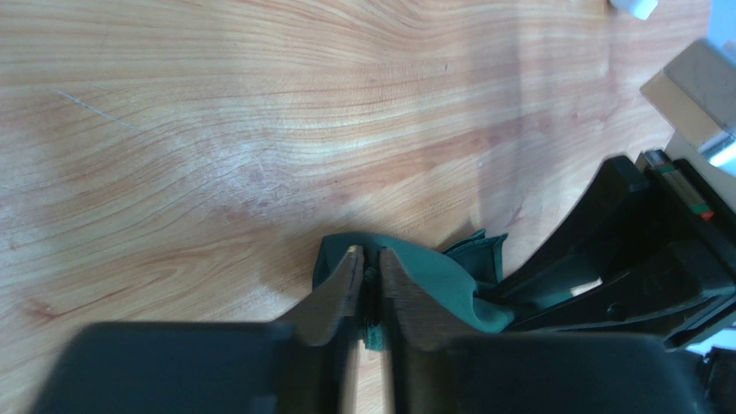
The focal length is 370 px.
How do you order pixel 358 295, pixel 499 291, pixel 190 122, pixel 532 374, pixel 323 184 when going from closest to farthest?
1. pixel 532 374
2. pixel 358 295
3. pixel 190 122
4. pixel 323 184
5. pixel 499 291

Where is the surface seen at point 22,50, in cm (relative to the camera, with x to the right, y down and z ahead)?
(-9.7, -4.4, 10.2)

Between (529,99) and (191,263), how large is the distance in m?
0.238

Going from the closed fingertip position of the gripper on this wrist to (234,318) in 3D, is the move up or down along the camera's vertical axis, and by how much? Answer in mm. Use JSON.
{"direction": "down", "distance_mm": 24}

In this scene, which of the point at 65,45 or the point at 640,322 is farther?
the point at 640,322

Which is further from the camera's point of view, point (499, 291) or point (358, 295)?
point (499, 291)

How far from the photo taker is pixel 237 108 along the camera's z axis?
0.458ft

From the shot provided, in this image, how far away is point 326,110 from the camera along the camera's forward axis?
0.536 feet

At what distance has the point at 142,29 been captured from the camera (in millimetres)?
118

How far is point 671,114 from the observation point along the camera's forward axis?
0.126 m

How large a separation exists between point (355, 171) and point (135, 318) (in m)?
0.105

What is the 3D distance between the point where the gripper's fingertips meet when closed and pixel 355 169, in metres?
0.048

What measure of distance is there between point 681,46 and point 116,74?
0.599 m

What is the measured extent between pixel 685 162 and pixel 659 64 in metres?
0.349

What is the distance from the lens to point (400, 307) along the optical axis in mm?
87

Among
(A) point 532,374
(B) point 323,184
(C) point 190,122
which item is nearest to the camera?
(A) point 532,374

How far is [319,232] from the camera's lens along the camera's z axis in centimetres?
17.0

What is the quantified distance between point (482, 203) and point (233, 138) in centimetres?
16.4

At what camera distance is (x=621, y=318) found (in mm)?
167

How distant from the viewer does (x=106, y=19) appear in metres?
0.112

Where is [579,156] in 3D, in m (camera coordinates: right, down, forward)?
(0.181, -0.048, 0.324)

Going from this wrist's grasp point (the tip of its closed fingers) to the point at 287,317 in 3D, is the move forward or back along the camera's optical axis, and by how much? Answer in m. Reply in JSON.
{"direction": "back", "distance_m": 0.068}

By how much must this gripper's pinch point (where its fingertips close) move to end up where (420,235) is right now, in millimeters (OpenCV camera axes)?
(27, -5, 62)

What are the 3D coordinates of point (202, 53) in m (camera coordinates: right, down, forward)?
(-0.060, -0.055, 0.130)

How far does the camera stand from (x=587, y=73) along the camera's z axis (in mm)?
314

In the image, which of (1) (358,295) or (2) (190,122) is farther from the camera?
(2) (190,122)

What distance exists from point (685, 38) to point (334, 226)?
550mm
